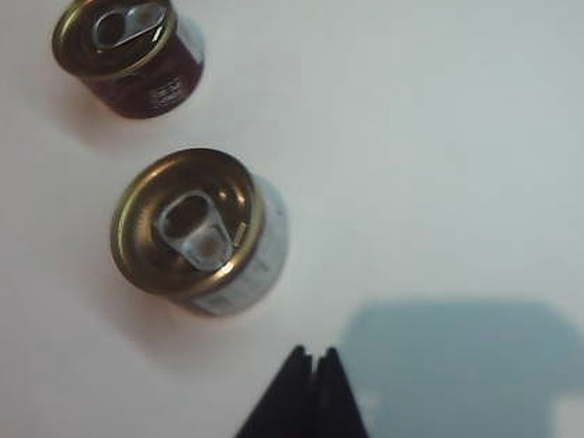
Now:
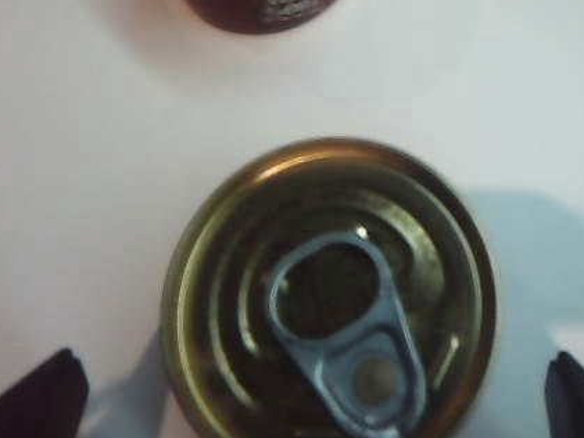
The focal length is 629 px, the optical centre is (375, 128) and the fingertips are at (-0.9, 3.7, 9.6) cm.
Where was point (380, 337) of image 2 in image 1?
[211, 230]
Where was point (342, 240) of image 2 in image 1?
[191, 194]
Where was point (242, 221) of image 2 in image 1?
[144, 196]
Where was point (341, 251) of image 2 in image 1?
[191, 199]
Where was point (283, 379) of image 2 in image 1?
[169, 256]
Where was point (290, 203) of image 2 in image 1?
[166, 184]
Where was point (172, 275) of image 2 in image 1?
[114, 222]
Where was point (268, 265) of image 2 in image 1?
[158, 213]
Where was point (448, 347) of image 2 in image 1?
[240, 227]
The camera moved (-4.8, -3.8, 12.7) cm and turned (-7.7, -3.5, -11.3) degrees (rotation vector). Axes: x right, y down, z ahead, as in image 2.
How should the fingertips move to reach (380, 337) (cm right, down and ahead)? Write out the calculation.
Match in image 1: (211, 230)
Lens distortion: small
Corrected for the turn = (211, 230) rotated by (7.7, 3.5, 11.3) degrees = (244, 115)
Parallax in y = 115 - 337 = -222 px
Pixels from centre = 115 - 128 = -13 px
Depth = (focal length * move down - pixels from centre * move ahead) / parallax = (629 * (-3.8) - (-13) * 12.7) / (-222) = (-2390.2 - (-165.1)) / (-222) = -2225.1 / (-222) = 10.0 cm
Right of the camera = (x - centre x) * depth / focal length = (380 - 375) * 10.0 / 629 = 0.1 cm
Down from the camera = (y - centre y) * depth / focal length = (337 - 128) * 10.0 / 629 = 3.3 cm
From the fingertips = (right, down, depth) - fingertips = (0.1, 3.3, 10.0) - (-0.9, 3.7, 9.6) = (1.0, -0.4, 0.4) cm
Between the fingers? maybe
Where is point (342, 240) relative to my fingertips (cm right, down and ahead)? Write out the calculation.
Match in image 1: (191, 194)
Lens distortion: small
Corrected for the turn = (191, 194) rotated by (7.7, 3.5, 11.3) degrees = (231, 76)
Parallax in y = 76 - 240 = -164 px
Pixels from centre = 76 - 128 = -52 px
Depth = (focal length * move down - pixels from centre * move ahead) / parallax = (629 * (-3.8) - (-52) * 12.7) / (-164) = (-2390.2 - (-660.4)) / (-164) = -1729.8 / (-164) = 10.5 cm
Right of the camera = (x - centre x) * depth / focal length = (342 - 375) * 10.5 / 629 = -0.6 cm
Down from the camera = (y - centre y) * depth / focal length = (240 - 128) * 10.5 / 629 = 1.9 cm
From the fingertips = (right, down, depth) - fingertips = (-0.6, 1.9, 10.5) - (-0.9, 3.7, 9.6) = (0.3, -1.8, 0.9) cm
Between the fingers? no
